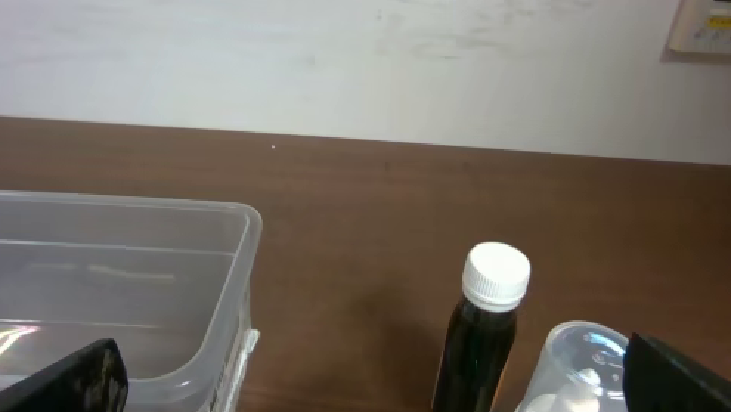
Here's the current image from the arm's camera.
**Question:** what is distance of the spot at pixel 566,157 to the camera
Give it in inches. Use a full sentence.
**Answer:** The spot at pixel 566,157 has a depth from the camera of 24.4 inches.

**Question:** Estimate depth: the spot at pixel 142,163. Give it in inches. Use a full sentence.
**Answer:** The distance from the camera to the spot at pixel 142,163 is 21.1 inches.

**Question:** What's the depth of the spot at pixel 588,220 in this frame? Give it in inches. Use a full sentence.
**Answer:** The estimated depth of the spot at pixel 588,220 from the camera is 19.2 inches.

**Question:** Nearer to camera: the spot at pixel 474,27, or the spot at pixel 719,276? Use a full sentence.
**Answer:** Of the two, the spot at pixel 474,27 and the spot at pixel 719,276, the one nearest the camera is the spot at pixel 719,276.

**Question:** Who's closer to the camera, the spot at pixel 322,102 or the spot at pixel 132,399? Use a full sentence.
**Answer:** Measured from the camera, the closer of the spot at pixel 322,102 and the spot at pixel 132,399 is the spot at pixel 132,399.

